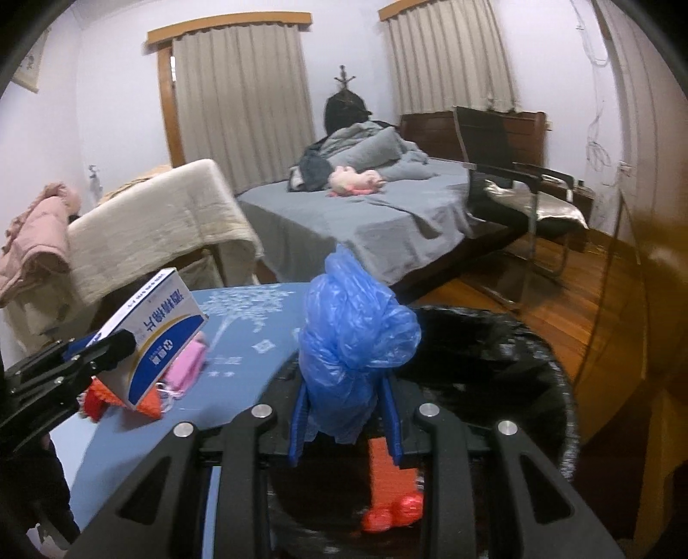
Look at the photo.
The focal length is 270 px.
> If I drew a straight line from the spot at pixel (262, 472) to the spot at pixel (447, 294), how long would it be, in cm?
Approx. 131.2 cm
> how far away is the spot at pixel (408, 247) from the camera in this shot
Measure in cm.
Approx. 105.6 cm
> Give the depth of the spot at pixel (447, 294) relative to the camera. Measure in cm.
Approx. 125.2 cm
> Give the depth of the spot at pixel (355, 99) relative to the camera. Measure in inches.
Approx. 100.7 in
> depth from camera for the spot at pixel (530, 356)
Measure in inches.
Approx. 9.3 in
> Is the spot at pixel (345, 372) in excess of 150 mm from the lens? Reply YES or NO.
NO
